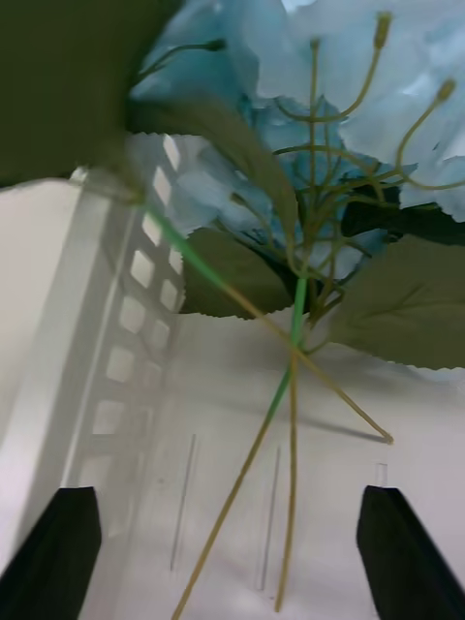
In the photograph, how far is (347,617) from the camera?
195 millimetres

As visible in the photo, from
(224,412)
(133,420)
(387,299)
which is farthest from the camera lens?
(224,412)

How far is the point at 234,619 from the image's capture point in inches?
7.93

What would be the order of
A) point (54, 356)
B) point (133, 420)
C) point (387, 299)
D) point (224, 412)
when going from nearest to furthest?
point (54, 356) → point (387, 299) → point (133, 420) → point (224, 412)

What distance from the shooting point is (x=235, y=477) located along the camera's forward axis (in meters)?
0.223

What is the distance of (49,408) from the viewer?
14.2cm

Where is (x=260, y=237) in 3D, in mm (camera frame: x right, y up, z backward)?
(15, 36, -190)

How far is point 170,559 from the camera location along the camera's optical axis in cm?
21.4

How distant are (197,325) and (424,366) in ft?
0.455

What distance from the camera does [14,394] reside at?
10.09 inches

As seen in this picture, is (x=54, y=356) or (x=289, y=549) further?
(x=289, y=549)

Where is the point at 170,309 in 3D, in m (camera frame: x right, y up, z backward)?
(-0.038, 0.000, -0.241)

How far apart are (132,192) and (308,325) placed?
5.04 inches

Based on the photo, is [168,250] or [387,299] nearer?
[387,299]

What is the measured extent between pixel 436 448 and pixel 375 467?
1.44 inches

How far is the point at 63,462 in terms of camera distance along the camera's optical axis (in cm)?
15.1

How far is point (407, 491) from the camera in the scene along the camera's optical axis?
0.210m

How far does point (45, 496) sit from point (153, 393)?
91mm

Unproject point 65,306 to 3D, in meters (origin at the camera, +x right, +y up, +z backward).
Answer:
(-0.067, 0.001, -0.154)

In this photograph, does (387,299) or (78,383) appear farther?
(387,299)

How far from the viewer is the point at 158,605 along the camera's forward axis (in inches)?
8.17

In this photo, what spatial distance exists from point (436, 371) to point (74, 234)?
0.214 metres

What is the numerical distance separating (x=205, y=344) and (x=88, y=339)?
0.099 m
